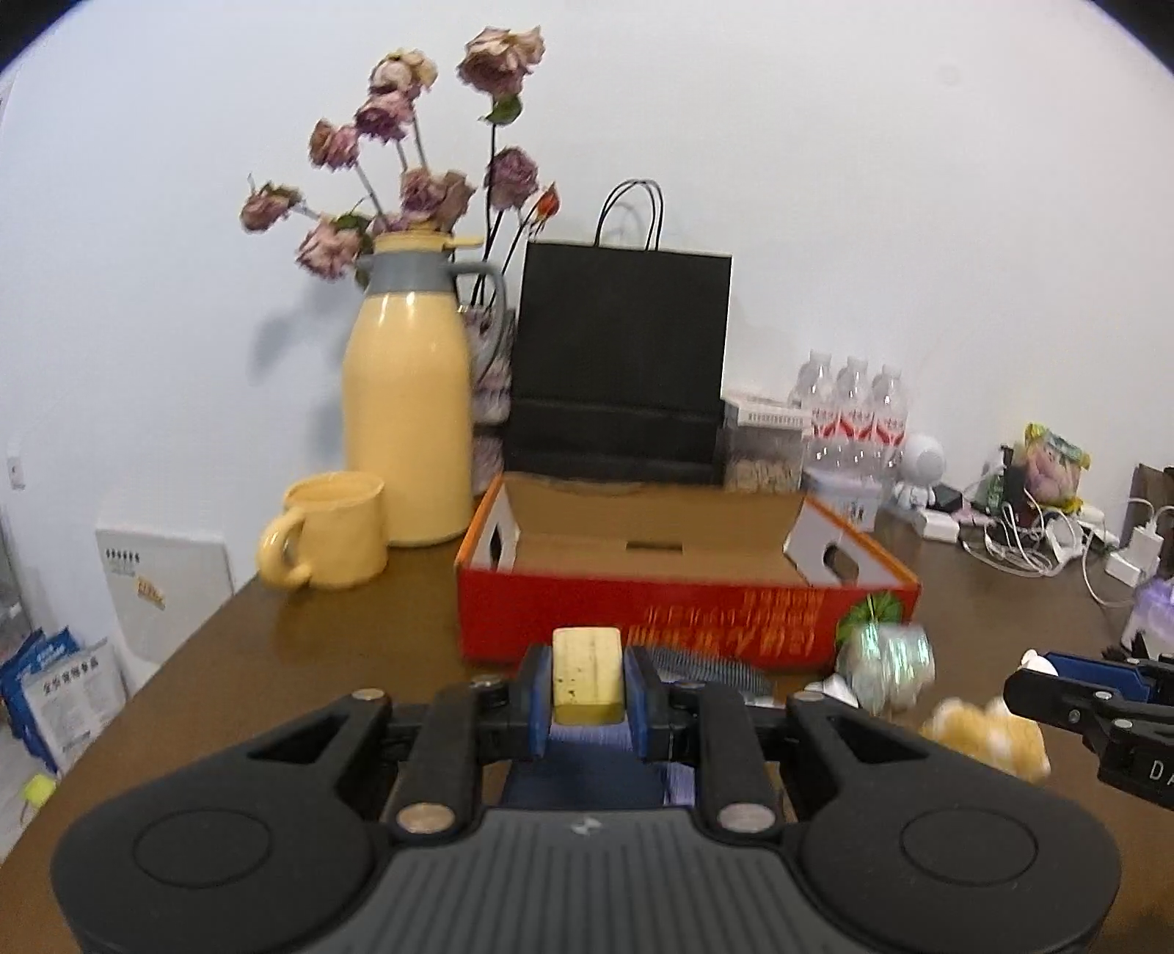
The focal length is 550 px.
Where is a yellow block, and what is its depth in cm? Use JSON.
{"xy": [588, 654], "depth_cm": 14.6}
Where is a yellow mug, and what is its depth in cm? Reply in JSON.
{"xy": [328, 538], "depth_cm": 42.5}
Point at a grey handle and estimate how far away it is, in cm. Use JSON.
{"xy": [486, 269], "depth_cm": 49.0}
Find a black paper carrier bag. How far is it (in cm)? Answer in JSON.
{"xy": [621, 332], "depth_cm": 62.6}
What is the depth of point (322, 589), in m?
0.438
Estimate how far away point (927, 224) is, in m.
0.637
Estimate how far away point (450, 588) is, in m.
0.460
